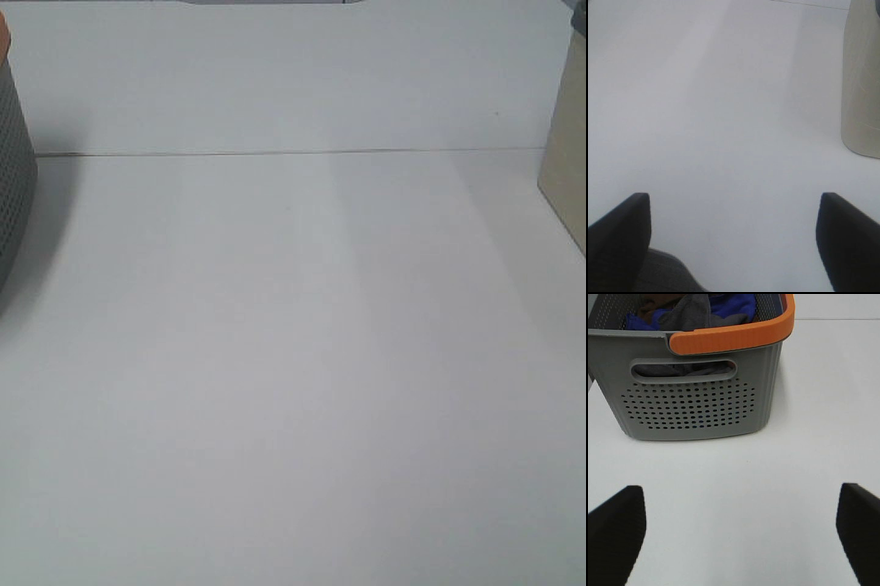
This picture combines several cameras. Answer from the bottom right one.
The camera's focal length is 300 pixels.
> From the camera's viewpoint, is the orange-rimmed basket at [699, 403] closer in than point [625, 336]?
no
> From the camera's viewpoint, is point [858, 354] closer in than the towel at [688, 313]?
no
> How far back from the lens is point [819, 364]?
roughly 58.1 cm
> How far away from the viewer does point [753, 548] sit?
roughly 35.9 cm
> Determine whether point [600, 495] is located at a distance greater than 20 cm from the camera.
yes
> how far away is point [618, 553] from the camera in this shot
roughly 9.9 cm
